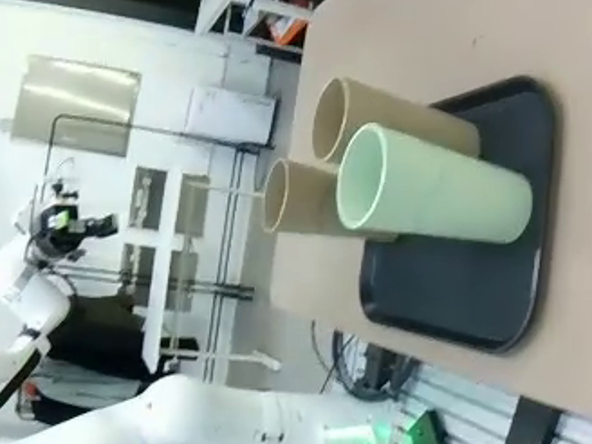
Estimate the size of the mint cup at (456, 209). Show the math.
True size: about 17.4 cm
Edges: (339, 168), (521, 232)
Size in pixels = sqrt((521 - 339)^2 + (232 - 168)^2) = 193 px
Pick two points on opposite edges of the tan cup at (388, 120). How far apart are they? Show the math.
True size: about 15.6 cm
Edges: (314, 120), (466, 120)
Size in pixels = 466 - 314 = 152 px
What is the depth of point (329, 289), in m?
0.97
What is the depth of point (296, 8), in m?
3.15
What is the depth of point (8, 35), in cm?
396.4
